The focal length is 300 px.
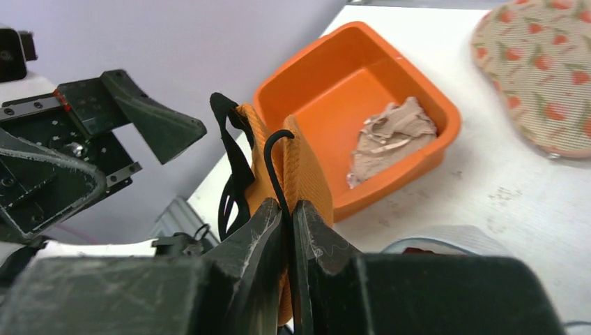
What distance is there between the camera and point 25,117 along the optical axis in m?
0.228

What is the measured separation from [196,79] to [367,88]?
0.399 m

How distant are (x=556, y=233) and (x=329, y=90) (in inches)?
19.11

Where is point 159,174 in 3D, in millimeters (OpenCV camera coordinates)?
(-337, 18, 758)

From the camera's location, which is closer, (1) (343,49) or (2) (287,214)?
(2) (287,214)

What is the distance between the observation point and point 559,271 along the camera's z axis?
35.2 cm

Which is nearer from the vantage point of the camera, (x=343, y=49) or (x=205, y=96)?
(x=343, y=49)

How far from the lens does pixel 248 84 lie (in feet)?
2.657

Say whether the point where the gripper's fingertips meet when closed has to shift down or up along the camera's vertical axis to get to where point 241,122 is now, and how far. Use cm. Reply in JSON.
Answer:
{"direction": "up", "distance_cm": 4.4}

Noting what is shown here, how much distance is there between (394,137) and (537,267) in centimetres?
25.8

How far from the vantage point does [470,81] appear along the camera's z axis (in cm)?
53.5

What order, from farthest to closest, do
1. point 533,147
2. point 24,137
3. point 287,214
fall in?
point 533,147 > point 24,137 > point 287,214

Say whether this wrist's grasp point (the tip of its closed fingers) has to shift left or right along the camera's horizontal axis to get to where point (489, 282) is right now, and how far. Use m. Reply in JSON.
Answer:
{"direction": "right", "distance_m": 0.024}

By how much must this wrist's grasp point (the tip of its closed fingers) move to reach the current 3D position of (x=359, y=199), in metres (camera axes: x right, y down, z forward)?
(0.092, 0.026, 0.260)

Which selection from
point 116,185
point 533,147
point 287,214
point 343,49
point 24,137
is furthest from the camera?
point 343,49

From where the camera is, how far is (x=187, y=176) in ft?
2.656

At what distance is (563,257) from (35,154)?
52.2 centimetres

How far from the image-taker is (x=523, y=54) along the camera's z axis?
0.455 meters

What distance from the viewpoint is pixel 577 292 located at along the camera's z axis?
336mm

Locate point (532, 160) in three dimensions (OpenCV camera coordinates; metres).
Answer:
(0.340, -0.010, 0.423)

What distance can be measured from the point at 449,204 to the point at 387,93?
260 millimetres

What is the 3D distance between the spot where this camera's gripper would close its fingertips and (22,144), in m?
0.172

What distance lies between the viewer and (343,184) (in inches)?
21.92

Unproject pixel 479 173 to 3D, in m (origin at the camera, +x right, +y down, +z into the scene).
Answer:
(0.280, 0.009, 0.452)

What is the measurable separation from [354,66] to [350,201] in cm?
38.4

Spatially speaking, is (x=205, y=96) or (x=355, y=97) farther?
(x=205, y=96)

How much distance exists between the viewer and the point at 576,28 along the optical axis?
435mm
